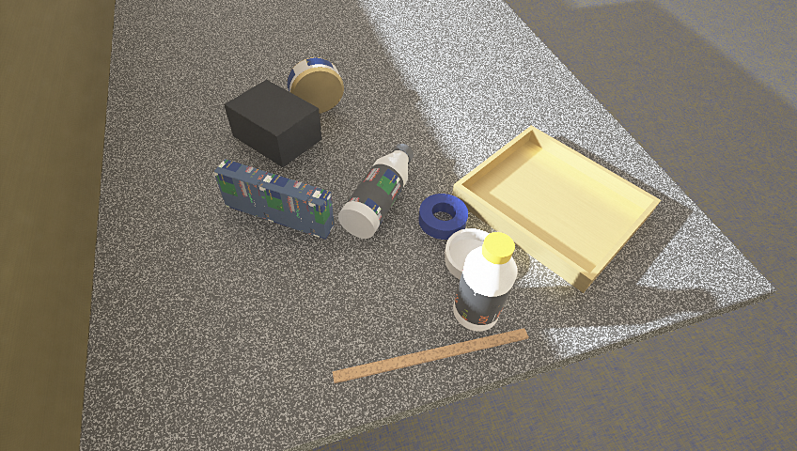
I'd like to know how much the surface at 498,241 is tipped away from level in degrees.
0°
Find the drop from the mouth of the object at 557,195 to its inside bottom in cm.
2 centimetres
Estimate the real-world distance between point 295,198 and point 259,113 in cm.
18 centimetres
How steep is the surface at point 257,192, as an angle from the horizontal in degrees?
90°
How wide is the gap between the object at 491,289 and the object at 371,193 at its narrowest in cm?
13 centimetres
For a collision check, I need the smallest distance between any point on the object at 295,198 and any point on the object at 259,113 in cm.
7 centimetres
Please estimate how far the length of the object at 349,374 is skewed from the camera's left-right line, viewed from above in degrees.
14°
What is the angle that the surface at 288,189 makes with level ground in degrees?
2°
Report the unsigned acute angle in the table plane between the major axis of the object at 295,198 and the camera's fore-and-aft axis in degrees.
73°
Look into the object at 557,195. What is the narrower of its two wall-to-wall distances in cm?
17 centimetres
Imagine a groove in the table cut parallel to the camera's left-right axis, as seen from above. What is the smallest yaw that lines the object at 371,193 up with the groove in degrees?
66°
